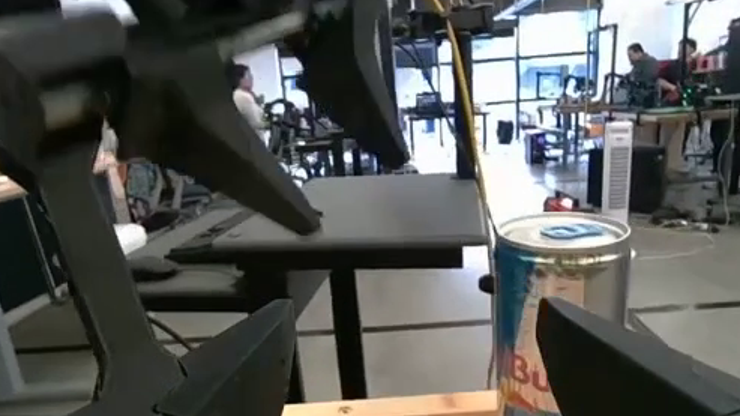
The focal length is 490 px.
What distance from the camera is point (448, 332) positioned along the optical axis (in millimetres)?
2362

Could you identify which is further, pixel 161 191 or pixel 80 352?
pixel 161 191

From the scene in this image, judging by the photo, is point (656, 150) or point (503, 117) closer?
point (656, 150)

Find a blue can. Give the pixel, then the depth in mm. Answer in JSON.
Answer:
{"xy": [520, 320], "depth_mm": 201}

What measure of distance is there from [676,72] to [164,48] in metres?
5.160

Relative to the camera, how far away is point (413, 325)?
8.087 feet

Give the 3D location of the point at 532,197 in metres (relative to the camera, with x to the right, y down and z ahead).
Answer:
(1.354, -0.085, 4.055)

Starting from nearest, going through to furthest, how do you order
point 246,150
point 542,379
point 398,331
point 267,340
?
point 267,340 < point 246,150 < point 542,379 < point 398,331

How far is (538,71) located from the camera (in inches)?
190.28

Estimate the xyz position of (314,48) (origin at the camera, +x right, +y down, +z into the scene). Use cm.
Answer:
(-2.6, -7.6, 23.7)

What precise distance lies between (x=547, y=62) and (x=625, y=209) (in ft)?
6.903

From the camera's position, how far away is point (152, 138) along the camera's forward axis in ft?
0.571

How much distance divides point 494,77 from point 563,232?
4977 mm

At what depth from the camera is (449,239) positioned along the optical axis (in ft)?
2.402

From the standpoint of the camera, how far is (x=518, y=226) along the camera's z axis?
0.211 metres

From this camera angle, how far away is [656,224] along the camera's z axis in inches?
148.16

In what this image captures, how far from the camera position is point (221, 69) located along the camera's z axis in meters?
0.168

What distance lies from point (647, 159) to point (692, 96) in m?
0.732
